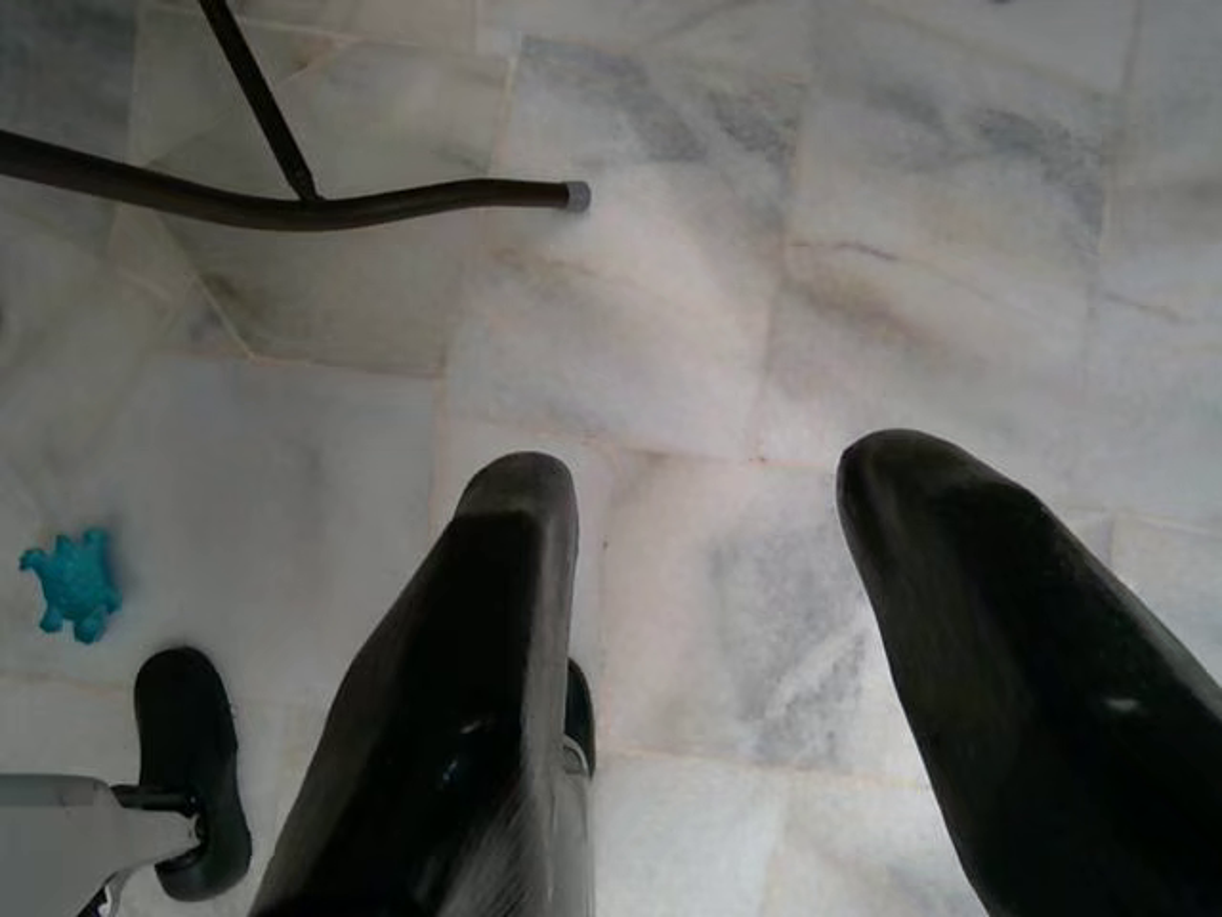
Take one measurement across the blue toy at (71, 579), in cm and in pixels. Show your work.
Actual size ≈ 9.4 cm
Opposite edges: (61, 533), (87, 644)
Size in the image = √((87 - 61)² + (644 - 533)²) = 114 px
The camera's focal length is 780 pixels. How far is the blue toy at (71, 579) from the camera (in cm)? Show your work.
Depth = focal length · actual size / size in the image = 780 · 9.4 / 114 = 64.3 cm
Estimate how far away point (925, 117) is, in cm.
71.4
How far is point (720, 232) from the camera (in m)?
0.695
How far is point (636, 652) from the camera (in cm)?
65.3
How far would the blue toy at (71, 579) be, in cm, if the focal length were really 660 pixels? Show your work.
Depth = focal length · actual size / size in the image = 660 · 9.4 / 114 = 54.4 cm
